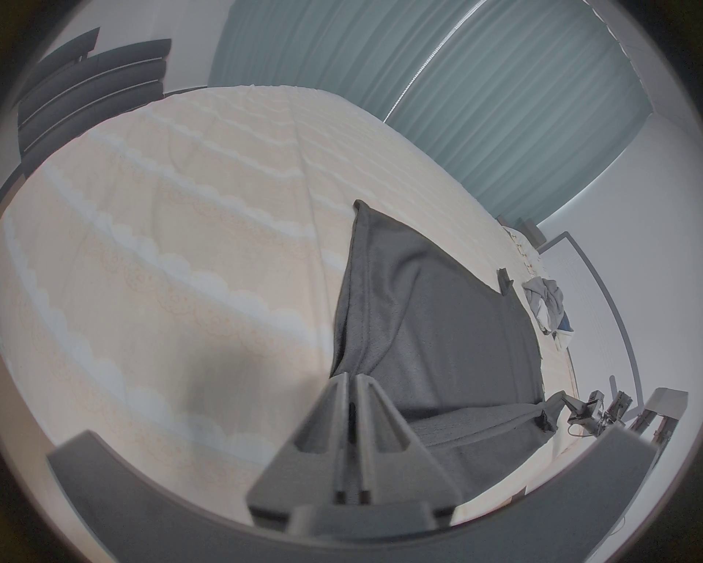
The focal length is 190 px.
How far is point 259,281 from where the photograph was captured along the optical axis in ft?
0.40

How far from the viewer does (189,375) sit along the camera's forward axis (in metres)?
0.07

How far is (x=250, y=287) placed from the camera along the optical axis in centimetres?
11.8

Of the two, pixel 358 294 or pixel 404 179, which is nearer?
pixel 358 294

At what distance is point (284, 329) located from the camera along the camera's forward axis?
116 mm

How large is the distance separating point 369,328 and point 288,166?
8.20 inches

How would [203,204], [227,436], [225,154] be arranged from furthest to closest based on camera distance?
[225,154]
[203,204]
[227,436]

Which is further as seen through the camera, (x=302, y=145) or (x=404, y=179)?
(x=404, y=179)

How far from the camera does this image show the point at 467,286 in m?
0.28

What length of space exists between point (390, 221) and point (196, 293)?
8.43 inches

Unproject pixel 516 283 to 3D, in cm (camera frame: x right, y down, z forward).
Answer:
(59.1, 0.7, 54.5)

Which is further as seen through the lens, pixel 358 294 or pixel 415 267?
pixel 415 267

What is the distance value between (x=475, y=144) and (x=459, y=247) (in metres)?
1.44

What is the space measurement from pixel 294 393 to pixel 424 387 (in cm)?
10.3

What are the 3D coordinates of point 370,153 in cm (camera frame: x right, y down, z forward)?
(4.5, -29.3, 38.4)

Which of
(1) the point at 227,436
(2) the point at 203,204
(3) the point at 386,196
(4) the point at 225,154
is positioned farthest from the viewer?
(3) the point at 386,196

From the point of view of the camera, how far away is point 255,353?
0.10 meters

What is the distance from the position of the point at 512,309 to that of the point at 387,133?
805 millimetres

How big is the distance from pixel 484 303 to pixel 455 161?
1522 millimetres

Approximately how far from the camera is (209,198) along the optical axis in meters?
0.13

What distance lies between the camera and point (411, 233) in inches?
9.58

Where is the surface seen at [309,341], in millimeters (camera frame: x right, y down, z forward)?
(-27, 39, 120)

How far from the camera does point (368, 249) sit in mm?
187
